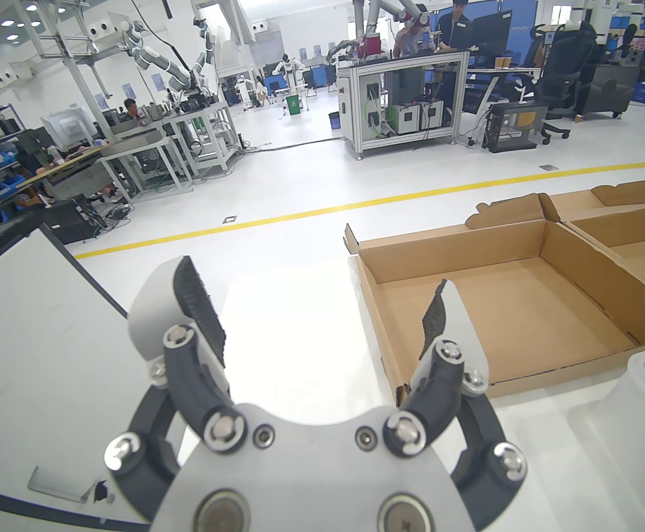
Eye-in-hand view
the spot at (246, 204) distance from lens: 247.8 centimeters
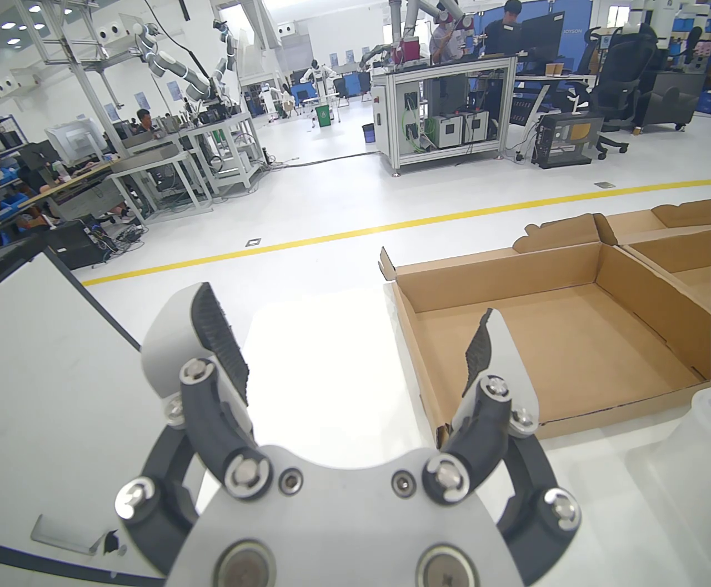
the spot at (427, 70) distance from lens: 233.8 centimeters
